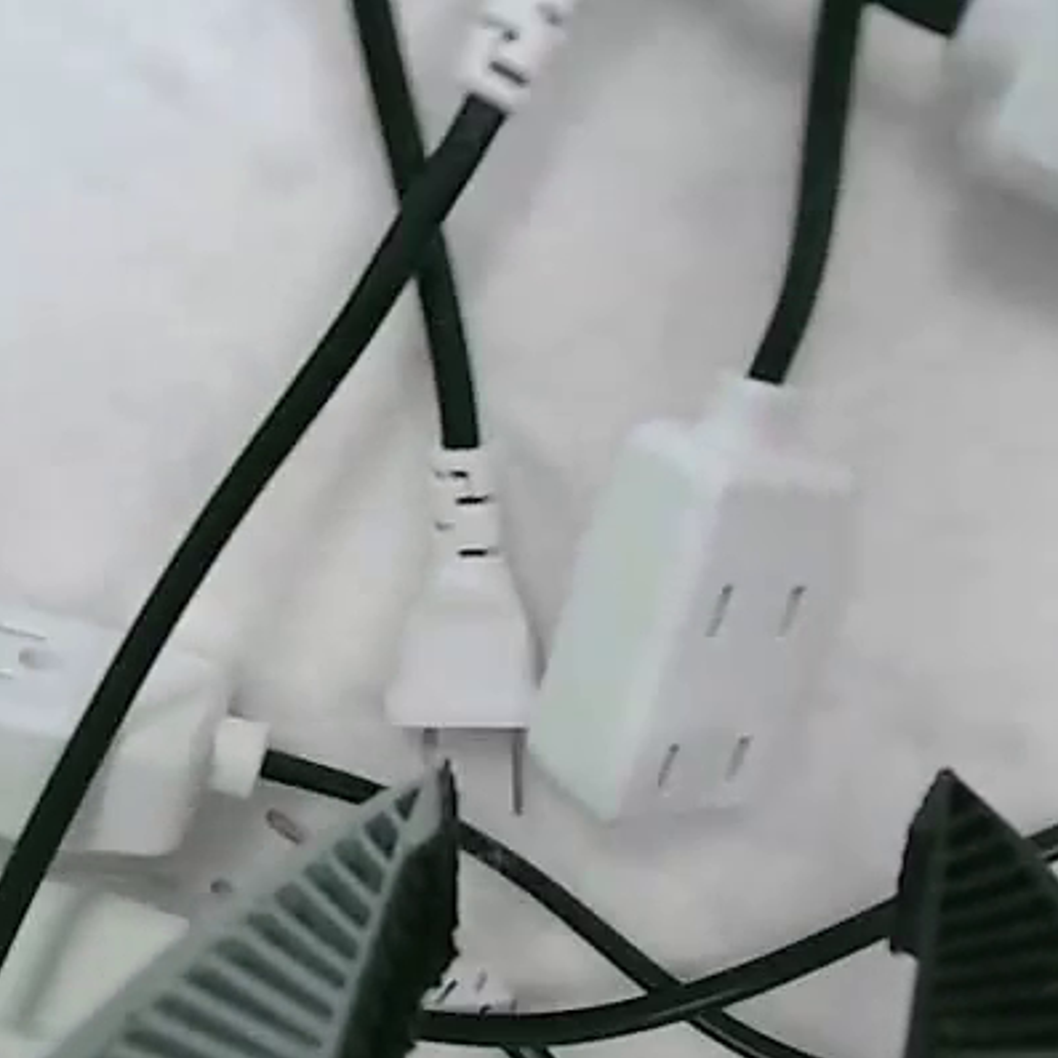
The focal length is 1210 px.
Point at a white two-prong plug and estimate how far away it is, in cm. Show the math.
Position in the image: (462, 688)
Edge pixels: (408, 615), (531, 635)
Size in the image = sqrt((531 - 408)**2 + (635 - 615)**2) = 125 px
Real size ~ 1.7 cm
Depth = focal length * real size / size in the image = 1210 * 1.7 / 125 = 16.5 cm
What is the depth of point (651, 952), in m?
0.183
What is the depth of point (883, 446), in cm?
15.1
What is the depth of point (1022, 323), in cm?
14.5
